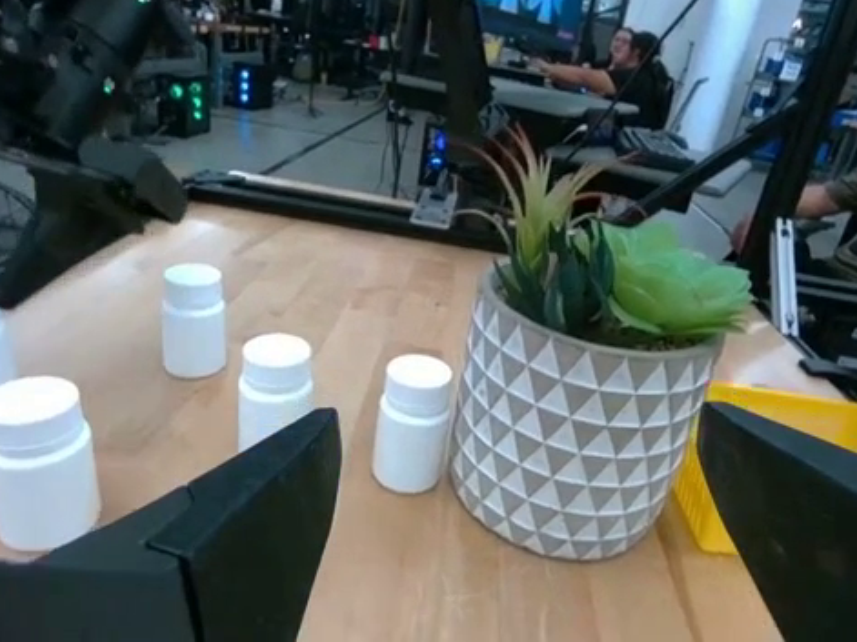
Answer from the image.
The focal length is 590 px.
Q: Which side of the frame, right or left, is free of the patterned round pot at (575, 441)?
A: left
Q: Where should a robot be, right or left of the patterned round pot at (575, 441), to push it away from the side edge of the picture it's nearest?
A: right
